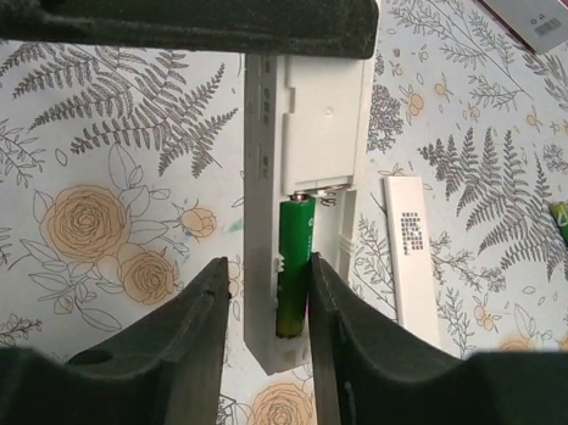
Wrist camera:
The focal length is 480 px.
Operator: Please say distance from gripper finger tip until the green battery at pixel <298, 212>. No need to be exact.
Robot: 3cm.
